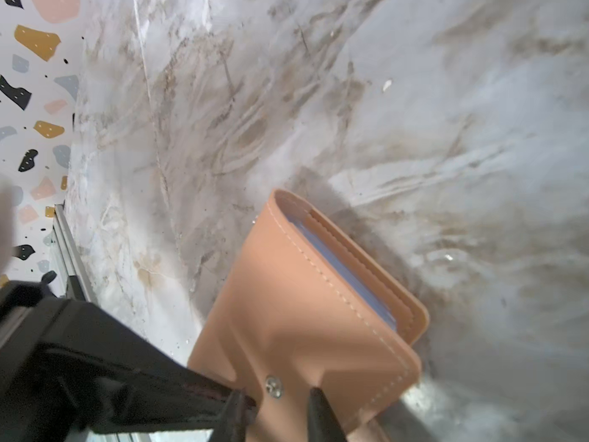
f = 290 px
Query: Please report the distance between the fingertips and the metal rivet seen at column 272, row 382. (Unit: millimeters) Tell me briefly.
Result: That's about 18 mm.
